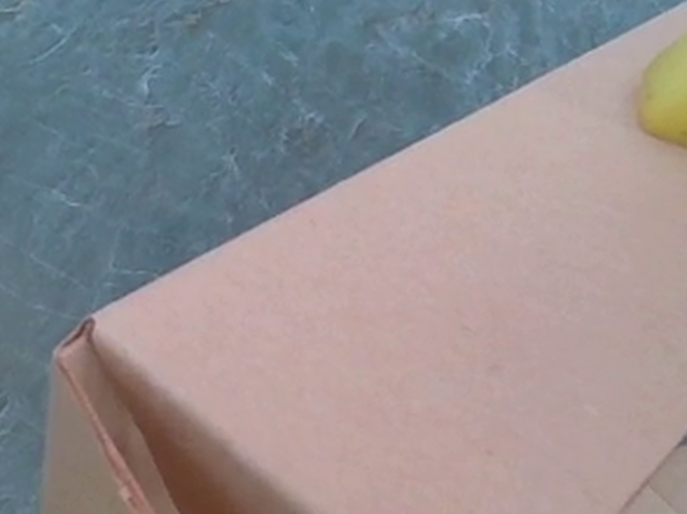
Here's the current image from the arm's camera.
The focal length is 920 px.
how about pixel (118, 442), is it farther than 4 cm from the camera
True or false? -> true
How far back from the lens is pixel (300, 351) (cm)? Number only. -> 7.0
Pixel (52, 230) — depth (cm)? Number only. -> 18.7
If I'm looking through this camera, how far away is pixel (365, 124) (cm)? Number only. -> 25.0
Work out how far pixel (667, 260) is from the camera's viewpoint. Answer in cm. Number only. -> 8.5
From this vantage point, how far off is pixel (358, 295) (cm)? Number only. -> 7.5
